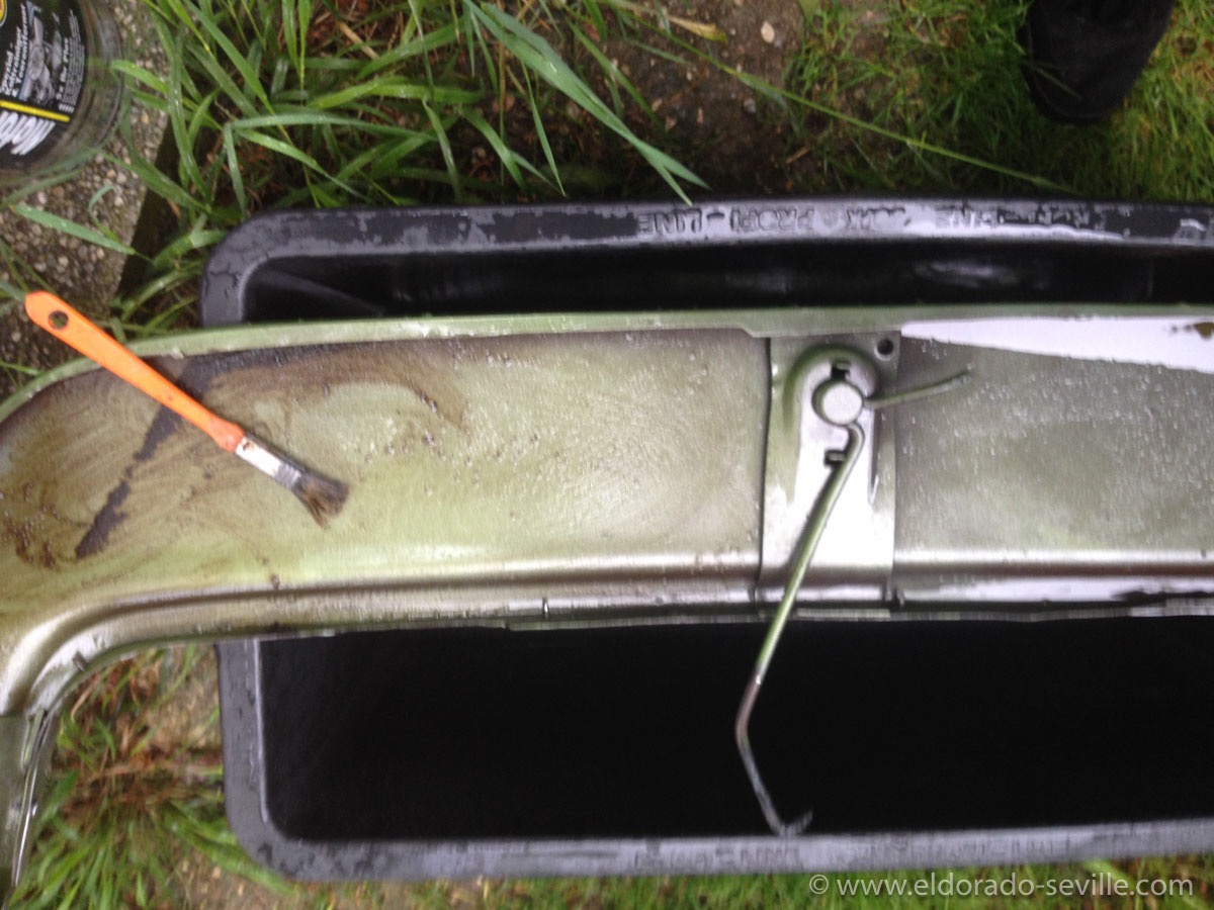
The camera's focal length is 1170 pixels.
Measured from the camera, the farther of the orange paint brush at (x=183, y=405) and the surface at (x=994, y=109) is the surface at (x=994, y=109).
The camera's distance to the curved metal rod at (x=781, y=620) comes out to 69 cm.
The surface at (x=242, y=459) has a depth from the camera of 71 cm.
